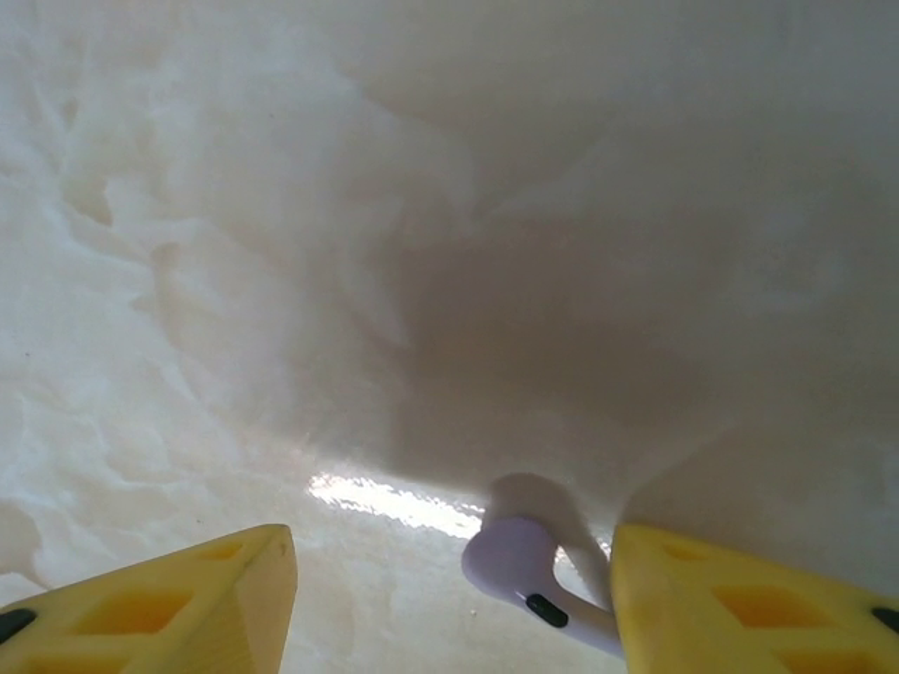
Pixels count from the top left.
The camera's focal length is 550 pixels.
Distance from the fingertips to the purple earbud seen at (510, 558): 10 millimeters.
